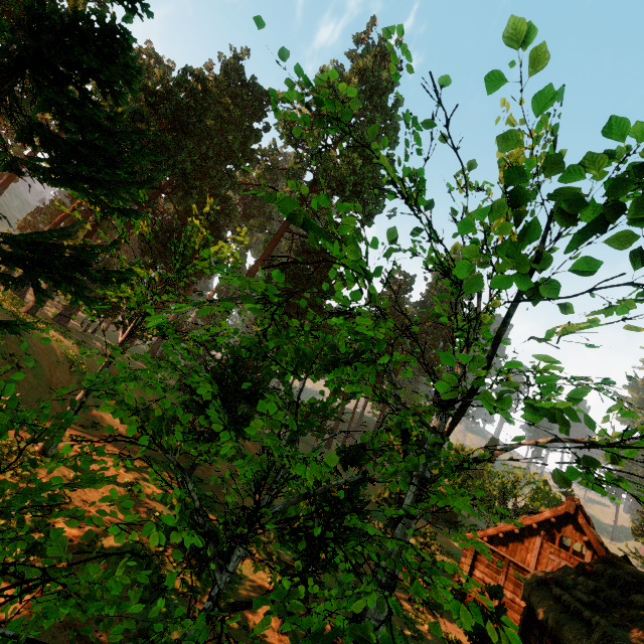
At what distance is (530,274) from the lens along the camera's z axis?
14.5 feet

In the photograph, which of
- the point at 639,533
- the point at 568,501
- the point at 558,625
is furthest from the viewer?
the point at 639,533

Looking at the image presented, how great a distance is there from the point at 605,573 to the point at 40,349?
95.0ft

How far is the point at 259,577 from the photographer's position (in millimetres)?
12477

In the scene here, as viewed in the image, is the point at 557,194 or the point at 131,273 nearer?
the point at 557,194

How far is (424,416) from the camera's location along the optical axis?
5410 millimetres

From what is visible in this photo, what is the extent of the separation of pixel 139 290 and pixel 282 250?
69797 mm

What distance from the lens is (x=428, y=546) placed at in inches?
679

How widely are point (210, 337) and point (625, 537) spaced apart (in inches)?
4479

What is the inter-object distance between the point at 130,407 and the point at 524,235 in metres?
5.65

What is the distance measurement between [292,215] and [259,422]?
278 cm

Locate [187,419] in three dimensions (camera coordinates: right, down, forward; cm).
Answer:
(-246, 178, 589)

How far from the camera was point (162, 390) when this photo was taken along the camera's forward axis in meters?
4.12

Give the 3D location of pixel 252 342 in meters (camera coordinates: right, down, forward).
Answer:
(-1.05, 0.31, 4.85)

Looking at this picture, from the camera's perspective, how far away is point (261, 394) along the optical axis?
16578 mm

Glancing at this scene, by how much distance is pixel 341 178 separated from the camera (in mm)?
34594

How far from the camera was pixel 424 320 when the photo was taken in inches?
2532

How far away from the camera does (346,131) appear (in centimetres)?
526

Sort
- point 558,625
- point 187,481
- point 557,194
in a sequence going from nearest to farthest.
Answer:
point 557,194 < point 187,481 < point 558,625

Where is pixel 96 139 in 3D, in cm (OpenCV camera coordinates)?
(-554, -448, 789)

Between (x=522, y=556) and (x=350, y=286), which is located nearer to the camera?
(x=350, y=286)

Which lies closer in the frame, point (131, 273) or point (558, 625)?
point (131, 273)

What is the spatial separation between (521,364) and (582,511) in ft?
67.3
